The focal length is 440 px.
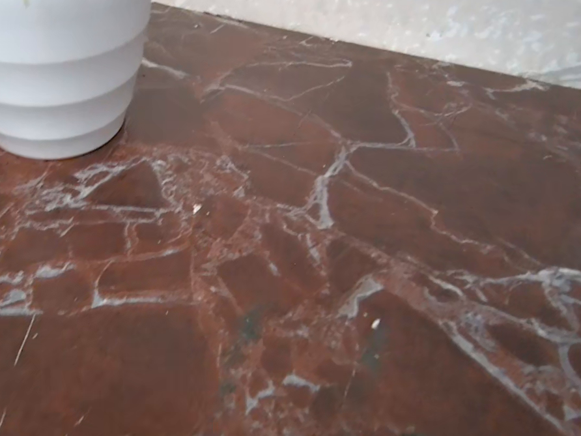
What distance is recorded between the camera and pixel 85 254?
7.82 inches

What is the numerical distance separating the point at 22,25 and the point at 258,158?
15.4 centimetres

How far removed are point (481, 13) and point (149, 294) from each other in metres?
0.398

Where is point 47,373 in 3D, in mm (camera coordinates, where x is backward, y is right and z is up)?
(-159, -96, -58)

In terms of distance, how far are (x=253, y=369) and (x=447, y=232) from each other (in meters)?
0.144

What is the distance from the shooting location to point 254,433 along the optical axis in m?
0.171

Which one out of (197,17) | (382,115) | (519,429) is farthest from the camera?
(197,17)

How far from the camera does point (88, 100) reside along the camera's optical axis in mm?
209

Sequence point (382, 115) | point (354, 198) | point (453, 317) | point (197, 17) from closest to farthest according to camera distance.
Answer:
1. point (453, 317)
2. point (354, 198)
3. point (382, 115)
4. point (197, 17)

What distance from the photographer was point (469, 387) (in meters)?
0.214

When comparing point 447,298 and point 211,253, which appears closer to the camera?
point 211,253

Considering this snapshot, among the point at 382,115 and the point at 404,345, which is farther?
the point at 382,115

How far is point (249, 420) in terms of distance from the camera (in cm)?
17.4

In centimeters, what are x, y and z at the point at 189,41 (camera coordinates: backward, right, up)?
(-36.2, -8.6, 14.1)

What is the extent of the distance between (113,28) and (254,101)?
0.142 metres

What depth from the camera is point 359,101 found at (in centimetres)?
35.4

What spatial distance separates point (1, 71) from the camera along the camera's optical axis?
6.94 inches

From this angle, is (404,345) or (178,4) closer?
(404,345)

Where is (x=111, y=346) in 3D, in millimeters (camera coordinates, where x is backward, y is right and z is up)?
(-174, -75, -51)

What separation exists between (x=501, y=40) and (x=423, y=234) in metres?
0.275

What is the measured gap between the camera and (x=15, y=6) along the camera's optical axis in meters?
0.156

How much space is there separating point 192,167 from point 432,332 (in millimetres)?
146

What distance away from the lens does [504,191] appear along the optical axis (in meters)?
0.318
